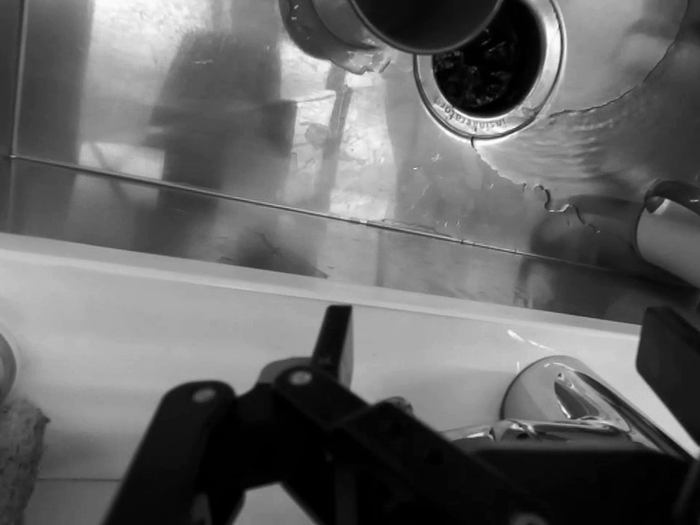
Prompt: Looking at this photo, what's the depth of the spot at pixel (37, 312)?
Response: 194 mm

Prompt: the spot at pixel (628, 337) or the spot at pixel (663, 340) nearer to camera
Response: The spot at pixel (663, 340)

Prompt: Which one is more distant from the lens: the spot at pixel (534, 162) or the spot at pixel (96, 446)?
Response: The spot at pixel (534, 162)

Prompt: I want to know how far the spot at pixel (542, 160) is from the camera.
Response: 409 mm

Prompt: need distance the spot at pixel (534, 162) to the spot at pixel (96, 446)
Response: 344 mm

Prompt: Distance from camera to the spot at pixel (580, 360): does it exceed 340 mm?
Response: No

